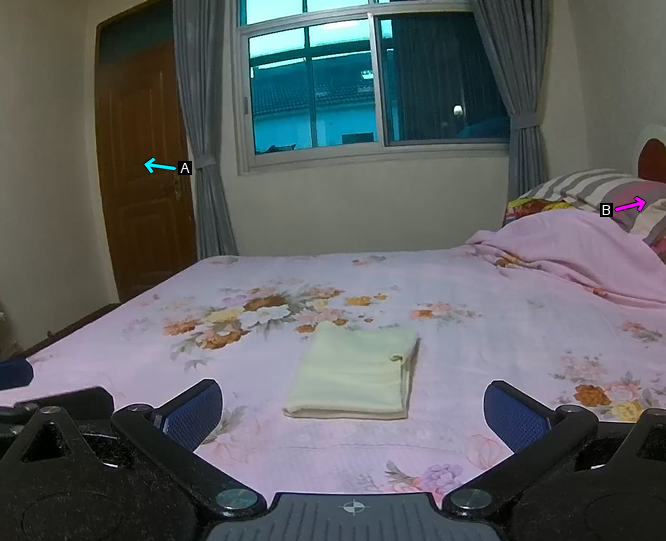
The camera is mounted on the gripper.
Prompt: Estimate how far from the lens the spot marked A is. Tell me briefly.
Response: About 232 centimeters.

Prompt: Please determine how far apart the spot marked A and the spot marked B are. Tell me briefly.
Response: About 259 centimeters apart.

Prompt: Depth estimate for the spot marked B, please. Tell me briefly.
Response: Its depth is about 83 centimeters.

